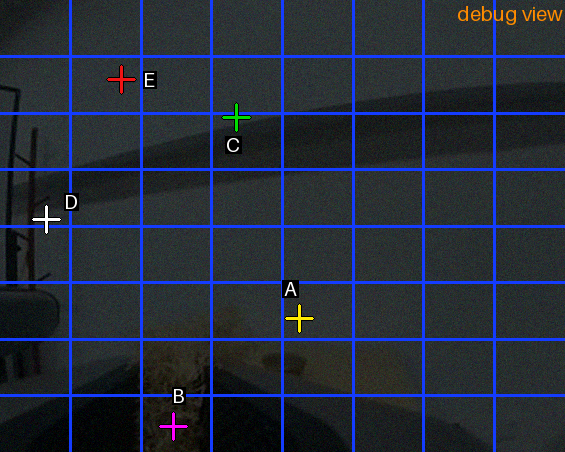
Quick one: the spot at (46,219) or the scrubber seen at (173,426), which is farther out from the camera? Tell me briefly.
That would be the spot at (46,219).

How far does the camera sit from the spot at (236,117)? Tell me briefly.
Looks like 90.6 centimeters.

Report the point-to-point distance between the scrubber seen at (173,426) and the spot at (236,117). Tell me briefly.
Roughly 92.5 centimeters in a straight line.

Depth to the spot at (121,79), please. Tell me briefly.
About 100.5 centimeters.

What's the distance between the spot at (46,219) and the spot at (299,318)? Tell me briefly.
138.6 centimeters

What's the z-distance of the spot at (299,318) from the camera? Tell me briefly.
Approximately 98.7 centimeters.

